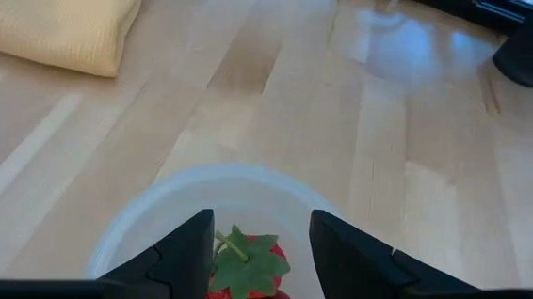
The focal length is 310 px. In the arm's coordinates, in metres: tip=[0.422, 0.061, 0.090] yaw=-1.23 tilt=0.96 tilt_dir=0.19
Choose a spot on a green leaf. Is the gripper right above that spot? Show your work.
Green leaf: at (246, 268)
Going straight down, the gripper lands at: (243, 254)
Offset right in the picture ≈ 0.002 m
Offset up in the picture ≈ -0.006 m
Picture right, in the arm's axes = (cos(yaw), sin(yaw)) = (cos(-1.23), sin(-1.23)) = (0.334, -0.942)
Picture up, in the arm's axes = (-sin(yaw), cos(yaw)) = (0.942, 0.334)
Move = offset right × picture right + offset up × picture up = 0.002 × (0.334, -0.942) + (-0.006) × (0.942, 0.334) = (-0.005, -0.004) m
Goal = tip + move = (0.422, 0.061) + (-0.005, -0.004) = (0.417, 0.057) m
Distance to move = √((-0.005)² + (-0.004)²) = 0.006 m
Lined up (within 0.02 m)? 0.006 < 0.02, so yes
